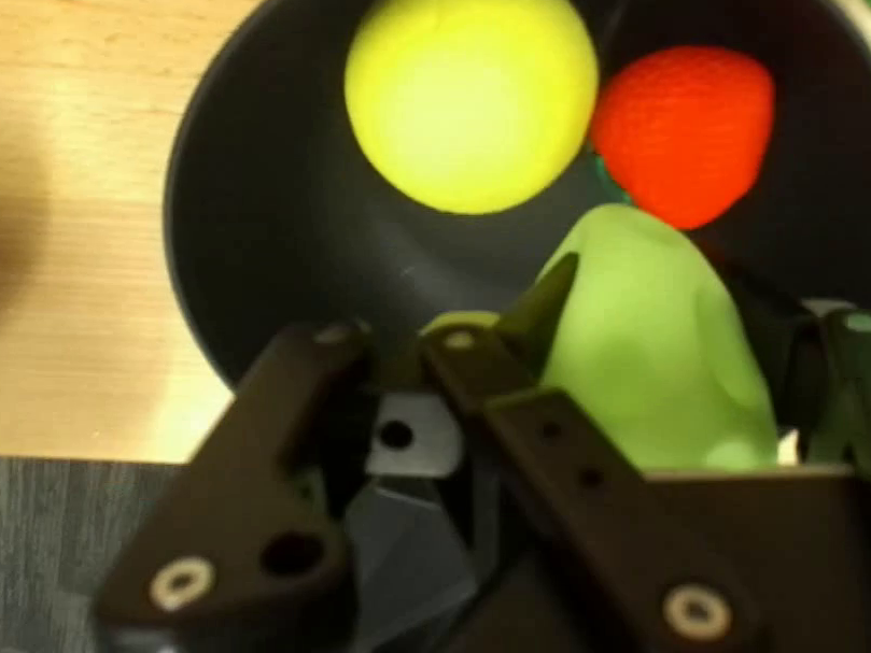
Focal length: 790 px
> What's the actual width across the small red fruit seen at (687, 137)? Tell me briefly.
Best guess: 4.4cm.
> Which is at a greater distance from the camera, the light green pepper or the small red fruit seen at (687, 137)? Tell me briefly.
Probably the small red fruit.
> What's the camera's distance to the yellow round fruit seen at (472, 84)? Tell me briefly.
16.6cm.
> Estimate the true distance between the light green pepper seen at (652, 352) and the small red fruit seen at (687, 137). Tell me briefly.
Looks like 8.4cm.
